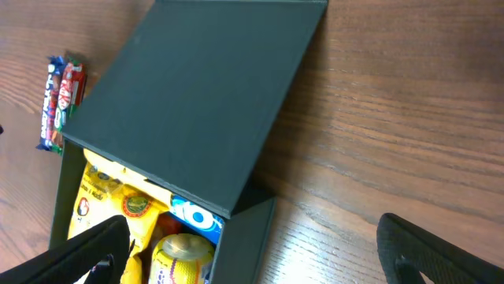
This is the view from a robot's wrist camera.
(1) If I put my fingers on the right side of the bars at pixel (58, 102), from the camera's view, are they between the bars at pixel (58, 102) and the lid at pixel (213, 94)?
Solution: yes
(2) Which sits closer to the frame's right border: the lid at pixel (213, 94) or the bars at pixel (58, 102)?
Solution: the lid
